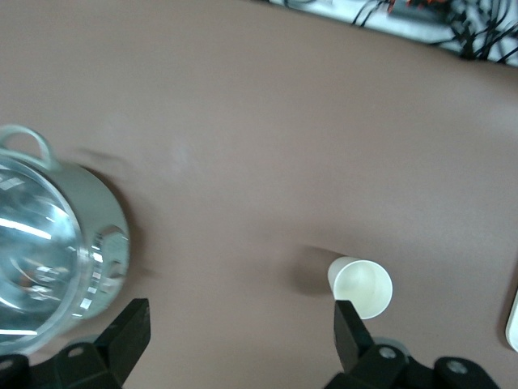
After going 13 centimeters forward, am I still short of the cup located at (360, 281)? Write 1 for yes and 0 for no. Answer: 1
how far left or right do the fingers have to go to be in line with the cup located at (360, 281)
Answer in a sentence. Answer: Centering the tool tip on the cup located at (360, 281) calls for a sideways translation of 14.5 centimeters to the right.
